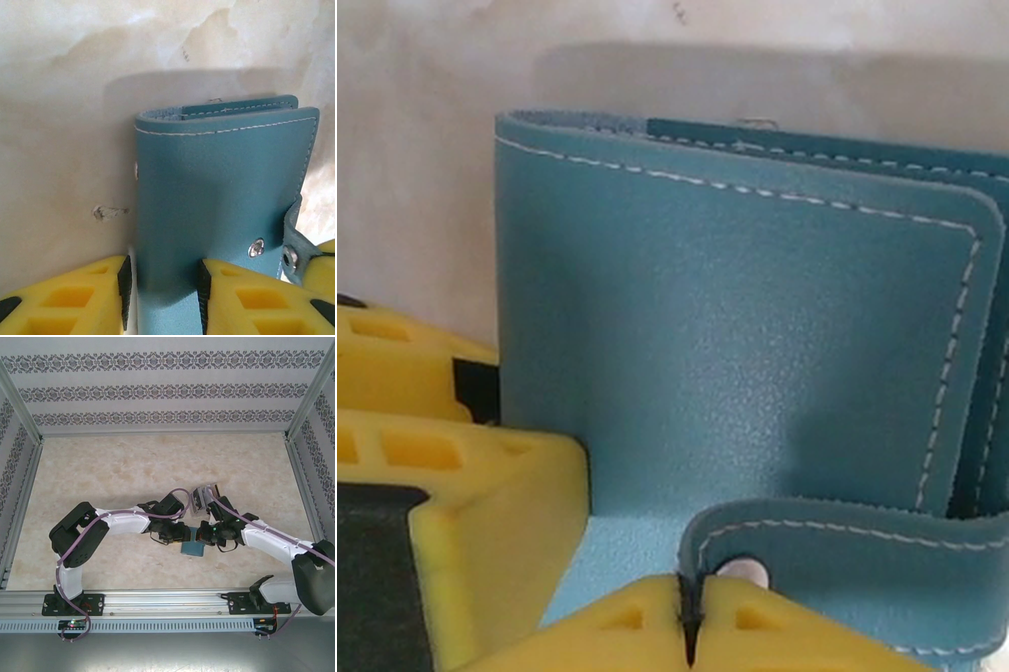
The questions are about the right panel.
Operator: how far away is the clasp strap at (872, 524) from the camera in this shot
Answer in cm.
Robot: About 9.7 cm.
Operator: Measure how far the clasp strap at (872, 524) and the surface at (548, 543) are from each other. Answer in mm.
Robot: About 44 mm.
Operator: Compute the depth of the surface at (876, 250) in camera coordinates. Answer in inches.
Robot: About 3.6 in.
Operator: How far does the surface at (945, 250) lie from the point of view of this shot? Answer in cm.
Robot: About 8.8 cm.
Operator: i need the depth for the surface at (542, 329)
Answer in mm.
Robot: About 118 mm.
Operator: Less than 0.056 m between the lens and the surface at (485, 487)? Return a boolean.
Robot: False
